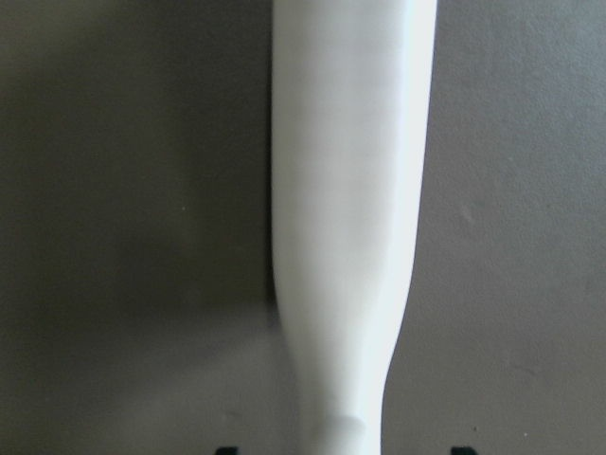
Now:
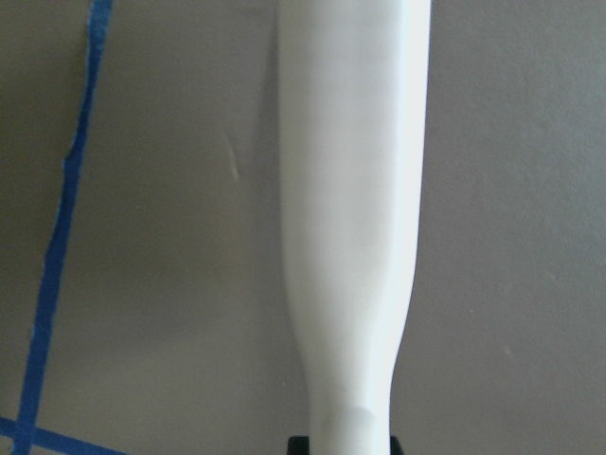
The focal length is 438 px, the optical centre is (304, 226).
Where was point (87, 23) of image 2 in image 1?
out of view
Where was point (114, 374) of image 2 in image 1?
out of view
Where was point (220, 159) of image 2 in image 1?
out of view
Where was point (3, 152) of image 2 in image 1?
out of view
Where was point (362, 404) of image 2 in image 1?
moved
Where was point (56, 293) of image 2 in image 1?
out of view
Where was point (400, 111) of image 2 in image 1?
moved
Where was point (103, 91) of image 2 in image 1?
out of view
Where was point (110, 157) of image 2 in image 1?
out of view
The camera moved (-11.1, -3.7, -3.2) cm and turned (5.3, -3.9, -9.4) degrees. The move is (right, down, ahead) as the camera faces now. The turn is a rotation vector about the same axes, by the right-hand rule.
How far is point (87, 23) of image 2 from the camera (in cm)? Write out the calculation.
Same point in image 1: out of view, so can't triangulate
Depth by eye ≈ 20.7 cm
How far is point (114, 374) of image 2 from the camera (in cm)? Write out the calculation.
Same point in image 1: out of view, so can't triangulate
Depth by eye ≈ 22.3 cm
